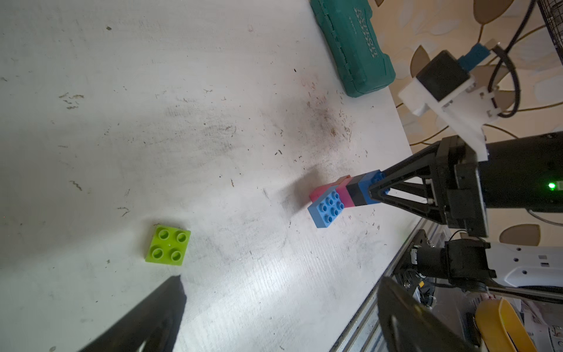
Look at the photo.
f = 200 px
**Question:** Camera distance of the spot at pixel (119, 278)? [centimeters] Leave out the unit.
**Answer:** 17.9

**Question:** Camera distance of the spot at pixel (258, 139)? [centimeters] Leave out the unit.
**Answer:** 29.9

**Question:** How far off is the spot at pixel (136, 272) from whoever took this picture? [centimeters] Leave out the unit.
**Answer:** 18.6

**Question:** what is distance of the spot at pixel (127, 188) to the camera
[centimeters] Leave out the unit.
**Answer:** 19.6

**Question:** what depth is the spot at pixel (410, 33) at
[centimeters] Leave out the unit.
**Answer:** 61.5

